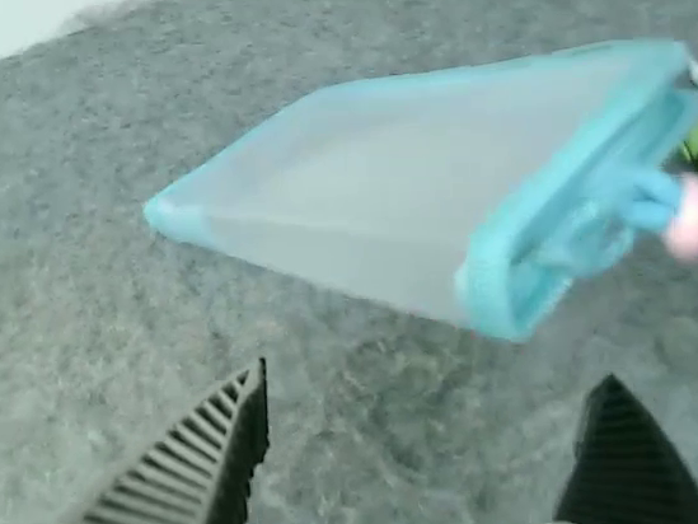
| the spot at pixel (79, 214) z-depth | 30.7 cm |
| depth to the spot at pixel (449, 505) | 22.4 cm |
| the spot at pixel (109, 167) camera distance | 32.1 cm |
